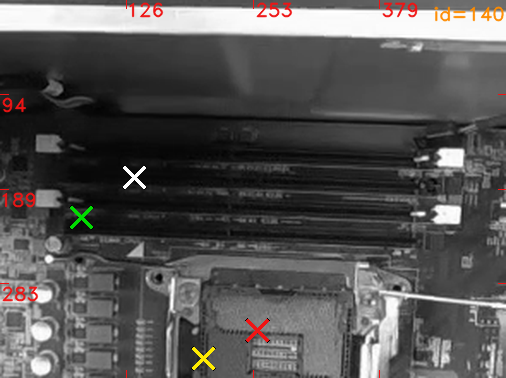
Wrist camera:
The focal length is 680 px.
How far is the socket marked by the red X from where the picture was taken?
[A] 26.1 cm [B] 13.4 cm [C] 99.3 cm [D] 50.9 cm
A
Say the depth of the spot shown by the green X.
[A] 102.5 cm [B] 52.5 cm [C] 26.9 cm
C
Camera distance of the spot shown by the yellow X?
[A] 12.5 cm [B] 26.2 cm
B
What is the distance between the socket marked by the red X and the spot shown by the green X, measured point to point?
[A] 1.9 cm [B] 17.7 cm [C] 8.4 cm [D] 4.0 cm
C
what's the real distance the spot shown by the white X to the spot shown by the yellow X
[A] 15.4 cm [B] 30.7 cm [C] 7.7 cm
C
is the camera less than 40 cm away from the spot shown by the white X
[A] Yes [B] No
A
